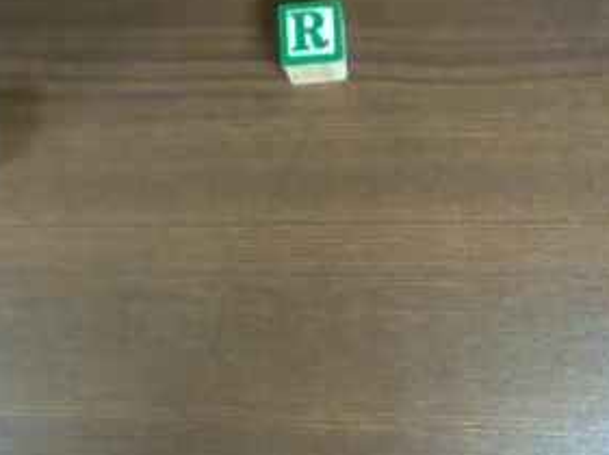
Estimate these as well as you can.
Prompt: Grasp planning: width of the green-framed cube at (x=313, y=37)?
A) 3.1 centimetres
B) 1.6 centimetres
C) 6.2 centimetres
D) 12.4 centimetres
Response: A

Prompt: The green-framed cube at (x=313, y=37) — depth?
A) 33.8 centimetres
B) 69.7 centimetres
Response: A

